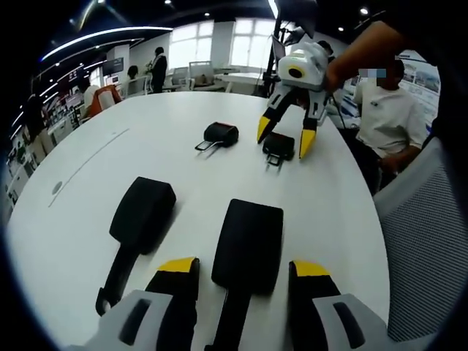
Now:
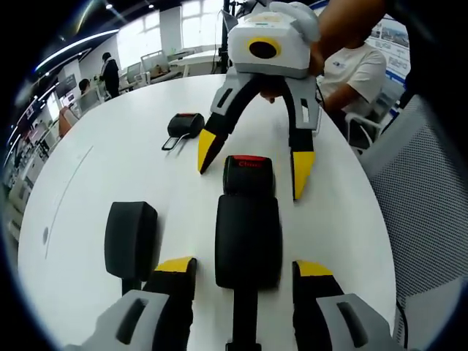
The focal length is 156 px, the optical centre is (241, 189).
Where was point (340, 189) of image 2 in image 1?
[350, 220]
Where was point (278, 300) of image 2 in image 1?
[269, 308]
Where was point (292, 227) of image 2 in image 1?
[299, 242]
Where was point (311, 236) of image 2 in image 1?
[315, 255]
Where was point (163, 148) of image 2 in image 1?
[196, 147]
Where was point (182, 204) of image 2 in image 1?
[202, 199]
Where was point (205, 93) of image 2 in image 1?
[243, 111]
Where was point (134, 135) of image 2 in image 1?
[170, 131]
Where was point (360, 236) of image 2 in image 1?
[362, 266]
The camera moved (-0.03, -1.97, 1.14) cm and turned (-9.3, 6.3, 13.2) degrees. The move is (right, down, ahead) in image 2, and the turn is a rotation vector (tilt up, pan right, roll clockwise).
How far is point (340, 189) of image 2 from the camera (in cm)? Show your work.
In image 1: (350, 220)
Lens distortion: too large to triangulate
Depth ≈ 17.0 cm
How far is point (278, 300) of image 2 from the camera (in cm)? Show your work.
In image 1: (269, 308)
Lens distortion: too large to triangulate
Depth ≈ 10.2 cm
